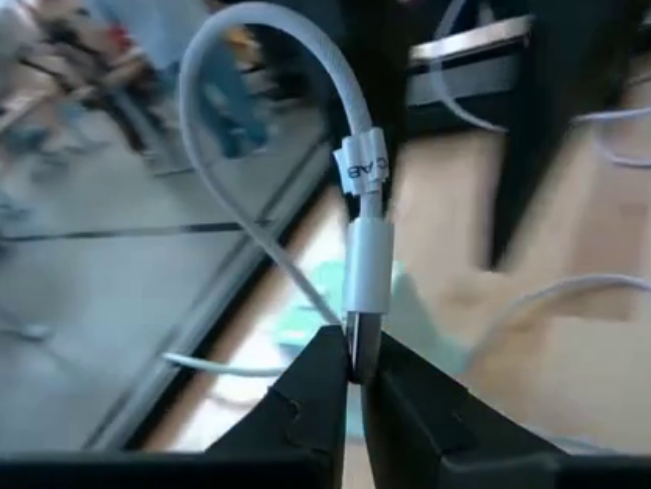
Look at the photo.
Q: Is the distance from the camera to the surface at column 52, row 200 greater than the distance to the surface at column 0, row 292? Write 1 for yes and 0 for no.
A: 1
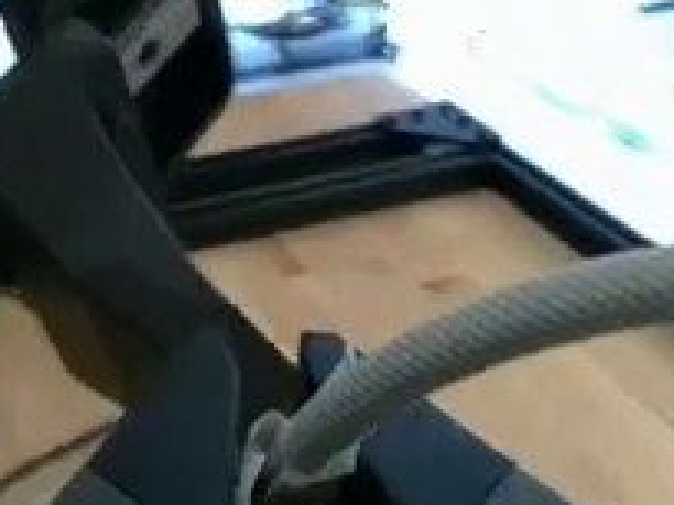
Q: Is the distance from the camera to the surface at column 517, row 344 greater than the distance to the surface at column 348, row 34? Write 1 for yes and 0 for no.
A: 0
